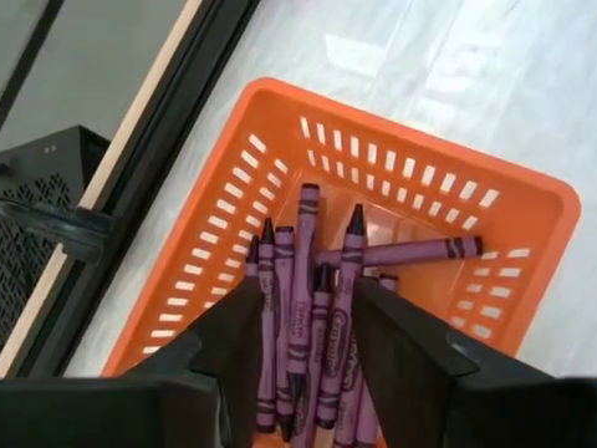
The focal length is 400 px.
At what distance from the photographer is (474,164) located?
128 mm

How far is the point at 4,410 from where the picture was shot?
0.034 m

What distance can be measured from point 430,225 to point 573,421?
0.473ft

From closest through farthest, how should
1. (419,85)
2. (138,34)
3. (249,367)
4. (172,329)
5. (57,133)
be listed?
(249,367) → (172,329) → (419,85) → (57,133) → (138,34)

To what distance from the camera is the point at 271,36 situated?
214 millimetres

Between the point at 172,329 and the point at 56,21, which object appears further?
the point at 56,21

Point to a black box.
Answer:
(16, 237)

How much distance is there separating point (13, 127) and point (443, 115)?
1.448 metres

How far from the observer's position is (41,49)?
1254mm

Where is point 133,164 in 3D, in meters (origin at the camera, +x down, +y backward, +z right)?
(-0.031, -0.203, -0.085)

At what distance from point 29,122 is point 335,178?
1.371 metres

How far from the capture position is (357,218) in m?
0.172

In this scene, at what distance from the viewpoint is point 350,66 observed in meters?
0.203

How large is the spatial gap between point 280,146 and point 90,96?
4.030 feet

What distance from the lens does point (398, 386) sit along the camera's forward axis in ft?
0.254

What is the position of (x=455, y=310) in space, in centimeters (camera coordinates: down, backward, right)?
(3.5, -16.9, 6.4)

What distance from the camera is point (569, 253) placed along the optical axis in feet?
0.555

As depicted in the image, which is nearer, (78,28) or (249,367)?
(249,367)
